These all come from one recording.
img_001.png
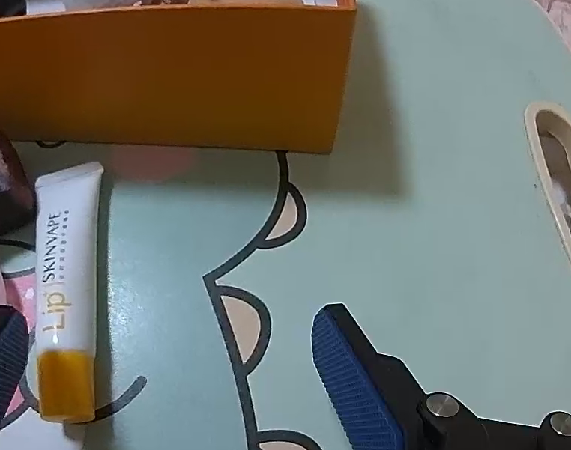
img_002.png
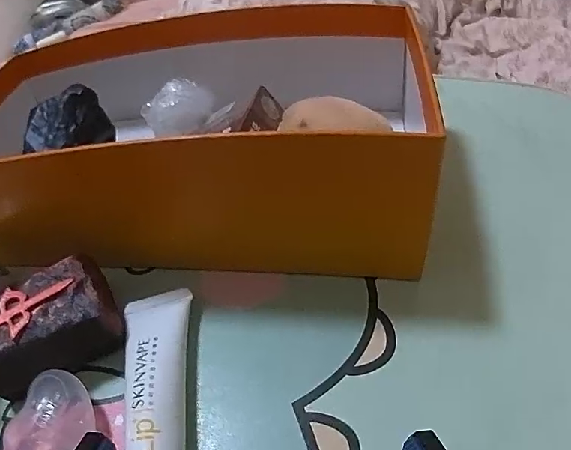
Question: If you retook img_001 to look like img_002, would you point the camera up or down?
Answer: Up

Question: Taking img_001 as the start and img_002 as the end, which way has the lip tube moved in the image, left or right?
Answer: Right

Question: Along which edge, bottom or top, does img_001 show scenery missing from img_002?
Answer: Bottom

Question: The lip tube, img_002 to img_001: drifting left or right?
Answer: Left

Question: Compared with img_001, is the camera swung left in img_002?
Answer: Yes

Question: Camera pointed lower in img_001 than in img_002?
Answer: Yes

